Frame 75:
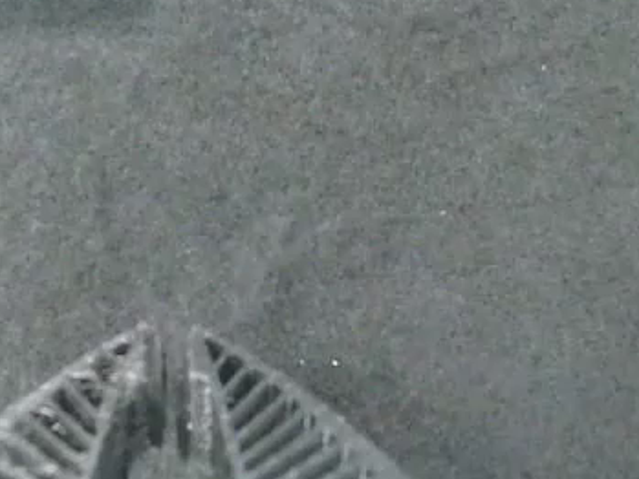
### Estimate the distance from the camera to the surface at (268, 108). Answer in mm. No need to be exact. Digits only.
171

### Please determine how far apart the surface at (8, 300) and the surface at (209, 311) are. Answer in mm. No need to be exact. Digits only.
38

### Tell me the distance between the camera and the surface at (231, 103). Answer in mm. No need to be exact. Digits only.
170

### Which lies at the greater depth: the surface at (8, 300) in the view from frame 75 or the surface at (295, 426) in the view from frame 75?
surface at (8, 300) in the view from frame 75

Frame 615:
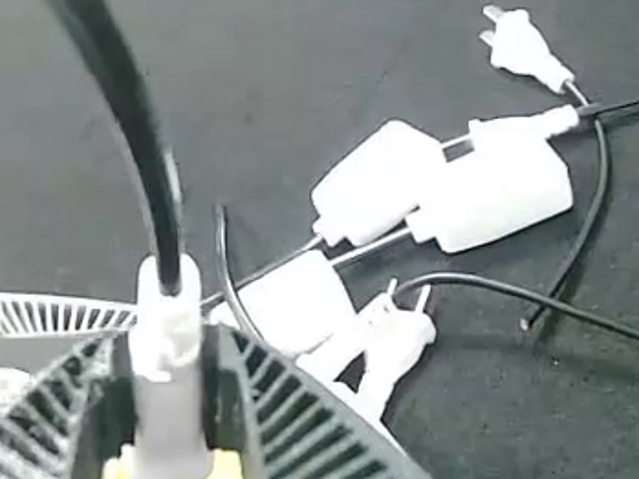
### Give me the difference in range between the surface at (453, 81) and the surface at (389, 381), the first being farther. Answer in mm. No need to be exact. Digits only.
105

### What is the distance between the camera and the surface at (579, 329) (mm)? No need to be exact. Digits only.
279

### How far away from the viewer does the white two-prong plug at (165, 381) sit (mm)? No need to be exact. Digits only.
119

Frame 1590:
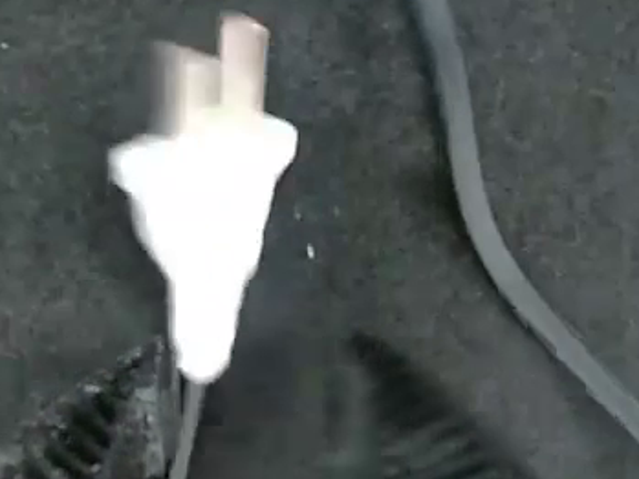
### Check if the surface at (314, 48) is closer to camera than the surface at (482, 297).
Yes

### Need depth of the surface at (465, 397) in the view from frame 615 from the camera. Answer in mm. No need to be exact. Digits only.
276

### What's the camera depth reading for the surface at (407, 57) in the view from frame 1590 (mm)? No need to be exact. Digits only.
123

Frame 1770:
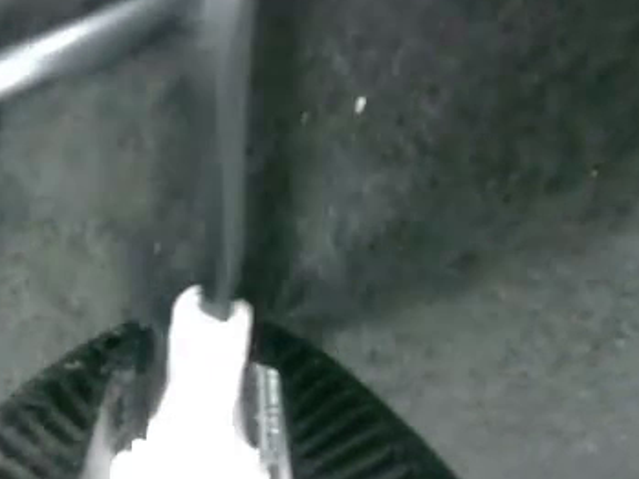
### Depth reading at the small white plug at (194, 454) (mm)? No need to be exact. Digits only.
123

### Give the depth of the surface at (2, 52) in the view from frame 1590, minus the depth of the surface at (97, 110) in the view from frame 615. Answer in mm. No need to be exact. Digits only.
-383

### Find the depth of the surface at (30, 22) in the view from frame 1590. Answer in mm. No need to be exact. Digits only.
101

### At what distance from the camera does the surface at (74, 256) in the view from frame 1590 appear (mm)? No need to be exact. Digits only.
119

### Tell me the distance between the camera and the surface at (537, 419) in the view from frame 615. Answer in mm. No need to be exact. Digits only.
263

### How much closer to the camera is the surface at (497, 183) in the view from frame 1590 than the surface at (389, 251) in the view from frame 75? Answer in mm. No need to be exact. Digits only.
28

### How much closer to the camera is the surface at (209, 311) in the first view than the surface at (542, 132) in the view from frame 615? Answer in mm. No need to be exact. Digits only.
173

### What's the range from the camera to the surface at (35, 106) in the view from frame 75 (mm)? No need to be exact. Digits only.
162

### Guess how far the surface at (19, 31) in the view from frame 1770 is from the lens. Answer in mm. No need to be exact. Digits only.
85

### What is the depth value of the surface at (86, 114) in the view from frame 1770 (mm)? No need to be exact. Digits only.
94

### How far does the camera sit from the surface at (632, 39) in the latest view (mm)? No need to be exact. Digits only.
94

